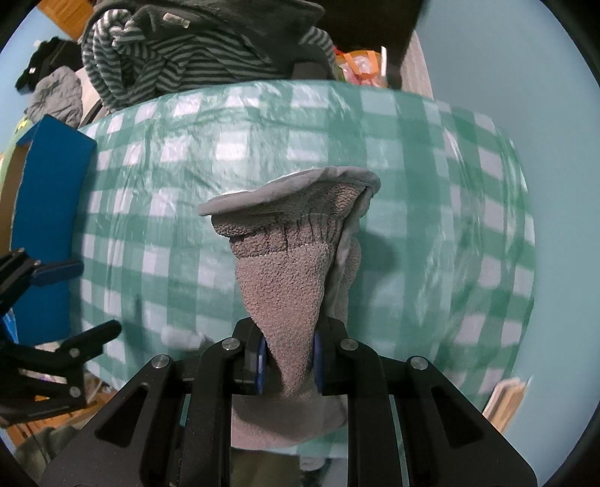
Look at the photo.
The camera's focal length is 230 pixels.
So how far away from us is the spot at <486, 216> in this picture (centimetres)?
roughly 16.6 cm
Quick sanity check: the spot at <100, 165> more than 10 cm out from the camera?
yes
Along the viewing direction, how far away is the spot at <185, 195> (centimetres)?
roughly 20.4 cm
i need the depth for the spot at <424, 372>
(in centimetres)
roughly 6.0 cm
